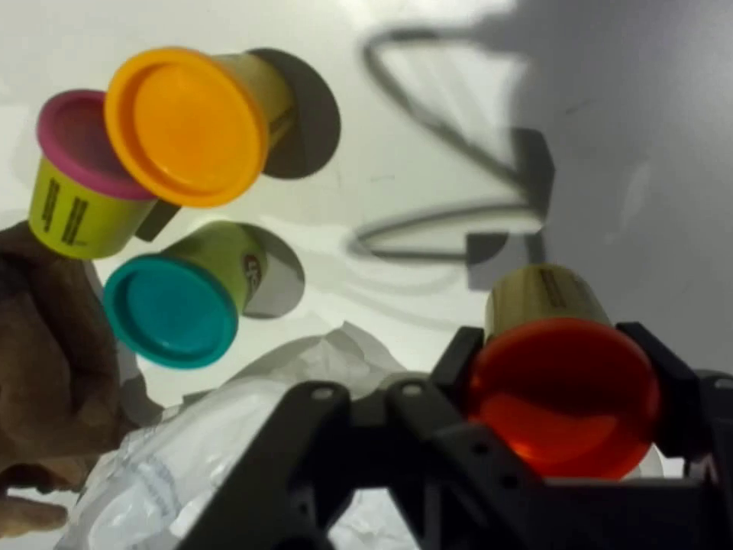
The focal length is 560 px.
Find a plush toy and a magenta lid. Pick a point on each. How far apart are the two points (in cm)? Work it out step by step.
Plush toy: at (41, 421), depth ~ 27.0 cm
Magenta lid: at (72, 134), depth ~ 20.5 cm
Difference across the image ~ 13.5 cm
Depth difference = 27.0 - 20.5 = 6.5 cm
Total distance = sqrt(difference across the image**2 + depth difference**2) = sqrt(13.5**2 + 6.5**2) = 15.0 cm
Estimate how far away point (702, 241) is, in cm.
24.2
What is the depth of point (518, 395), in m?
0.14
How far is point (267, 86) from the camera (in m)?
0.20
